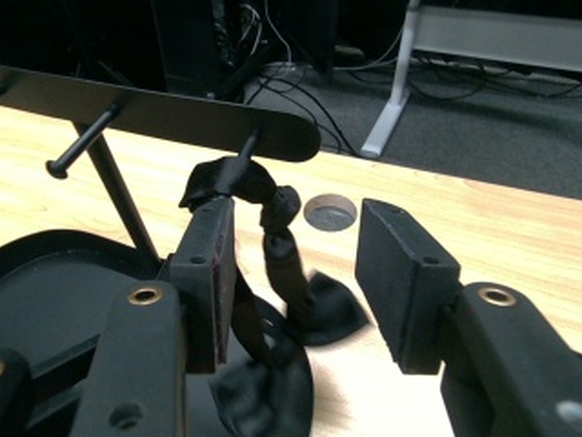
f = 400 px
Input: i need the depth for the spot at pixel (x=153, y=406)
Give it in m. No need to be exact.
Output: Around 0.05 m.
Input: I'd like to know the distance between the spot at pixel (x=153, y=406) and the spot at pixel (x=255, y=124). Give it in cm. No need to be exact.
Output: Around 12 cm.
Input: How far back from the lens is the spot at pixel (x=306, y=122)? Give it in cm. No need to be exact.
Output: Around 15 cm.
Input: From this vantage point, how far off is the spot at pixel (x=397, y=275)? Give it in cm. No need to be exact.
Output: Around 8 cm.
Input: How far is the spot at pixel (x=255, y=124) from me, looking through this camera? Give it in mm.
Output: Around 154 mm.
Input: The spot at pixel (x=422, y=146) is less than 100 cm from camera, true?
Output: No.
